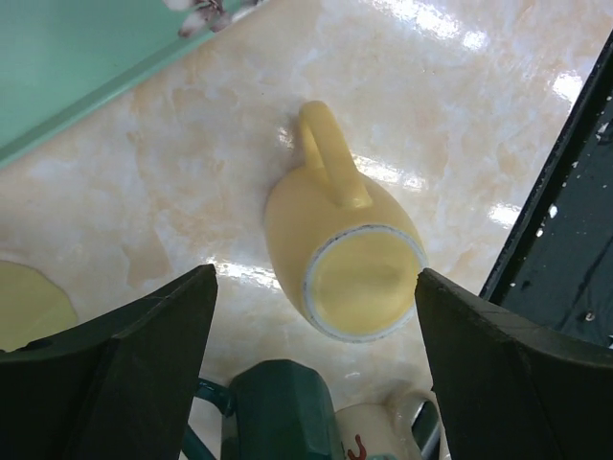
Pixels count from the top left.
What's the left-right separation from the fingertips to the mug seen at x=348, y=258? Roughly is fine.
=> Right 14 mm
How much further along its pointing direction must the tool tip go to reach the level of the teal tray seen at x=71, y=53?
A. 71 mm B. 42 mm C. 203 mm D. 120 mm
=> D
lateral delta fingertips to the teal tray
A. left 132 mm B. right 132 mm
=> A
